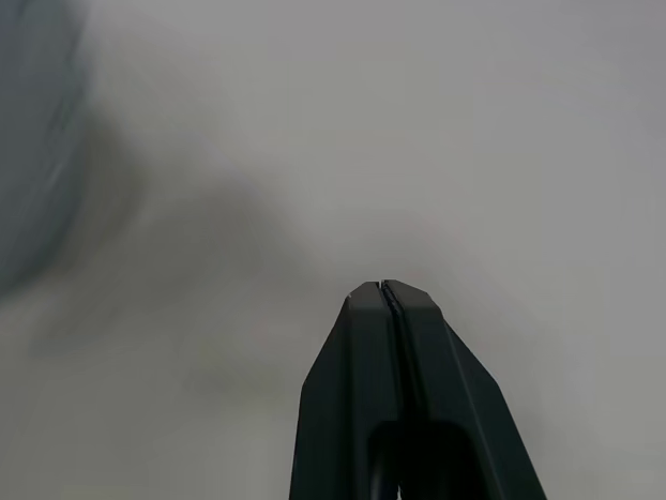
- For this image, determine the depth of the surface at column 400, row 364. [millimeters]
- 67 mm
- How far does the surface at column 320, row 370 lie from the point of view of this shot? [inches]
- 2.6 in
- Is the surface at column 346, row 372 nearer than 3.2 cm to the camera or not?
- no
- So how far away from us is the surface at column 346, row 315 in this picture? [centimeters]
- 7.4 cm
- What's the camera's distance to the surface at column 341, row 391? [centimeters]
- 6.2 cm
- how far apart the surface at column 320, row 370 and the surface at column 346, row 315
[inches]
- 0.4 in
